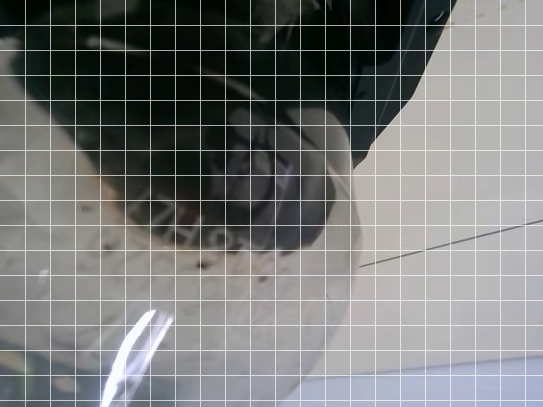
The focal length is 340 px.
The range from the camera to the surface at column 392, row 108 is seventy-one millimetres.
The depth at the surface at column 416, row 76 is sixty-five millimetres.
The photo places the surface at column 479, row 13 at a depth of one hundred thirty millimetres.
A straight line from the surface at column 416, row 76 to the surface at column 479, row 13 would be ninety-eight millimetres long.
